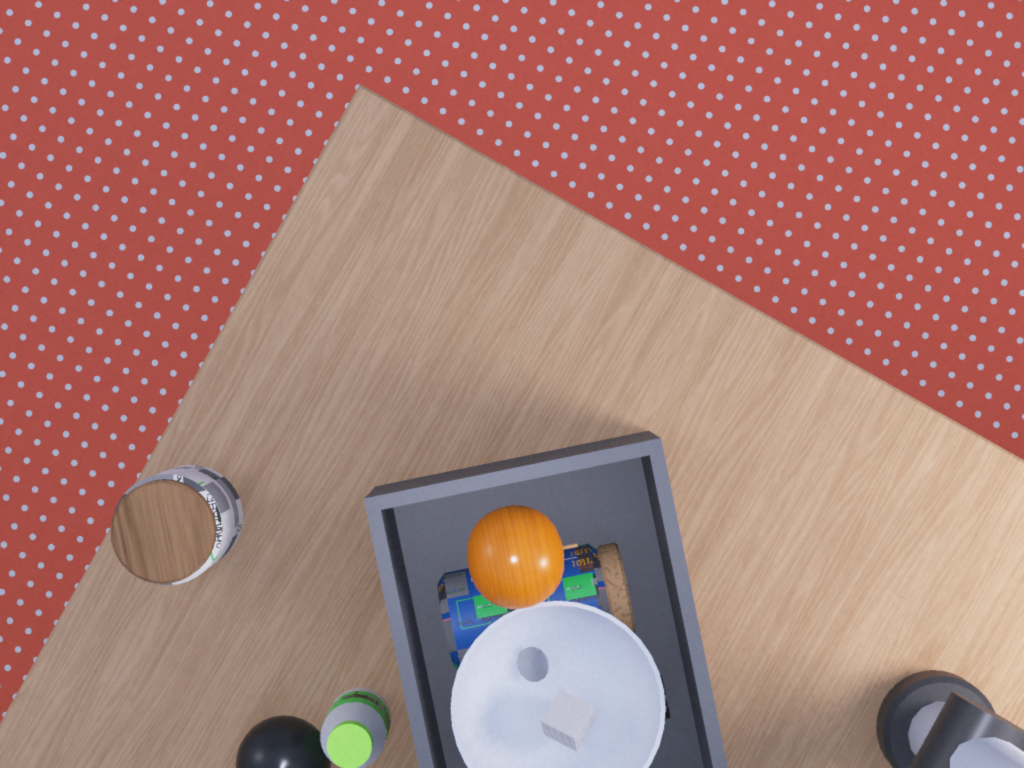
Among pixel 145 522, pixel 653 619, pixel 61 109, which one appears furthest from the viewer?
pixel 61 109

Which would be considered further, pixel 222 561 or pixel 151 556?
pixel 222 561

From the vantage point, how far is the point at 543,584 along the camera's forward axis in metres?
1.361

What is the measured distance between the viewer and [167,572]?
135.6 centimetres

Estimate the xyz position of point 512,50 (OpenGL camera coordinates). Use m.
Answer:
(0.001, 0.373, -2.319)

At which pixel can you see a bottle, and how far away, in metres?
[356, 728], 1.386 metres

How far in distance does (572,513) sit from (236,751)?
0.296 metres

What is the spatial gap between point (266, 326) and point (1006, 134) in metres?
1.134

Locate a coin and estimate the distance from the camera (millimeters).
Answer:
[533,664], 1412 millimeters

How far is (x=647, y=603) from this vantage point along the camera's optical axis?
148.6 centimetres

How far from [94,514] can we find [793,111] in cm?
90.4

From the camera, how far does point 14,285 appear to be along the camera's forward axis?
232.3cm

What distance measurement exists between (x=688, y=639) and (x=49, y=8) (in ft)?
4.208

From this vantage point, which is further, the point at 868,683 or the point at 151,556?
the point at 868,683

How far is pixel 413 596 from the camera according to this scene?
4.874 ft

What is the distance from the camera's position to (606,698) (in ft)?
4.658

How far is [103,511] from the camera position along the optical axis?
7.637ft

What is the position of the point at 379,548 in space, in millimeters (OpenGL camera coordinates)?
(-87, -108, -1368)

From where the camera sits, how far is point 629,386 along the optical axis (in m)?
1.486
